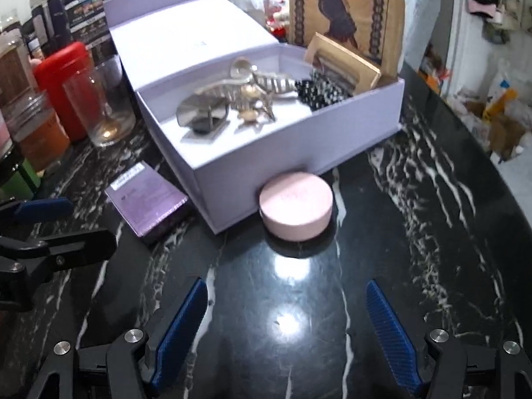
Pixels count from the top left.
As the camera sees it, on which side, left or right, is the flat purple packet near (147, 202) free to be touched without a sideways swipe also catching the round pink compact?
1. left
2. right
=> 1.
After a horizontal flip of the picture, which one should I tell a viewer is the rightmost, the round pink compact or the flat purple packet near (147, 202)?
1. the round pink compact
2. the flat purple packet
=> 2.
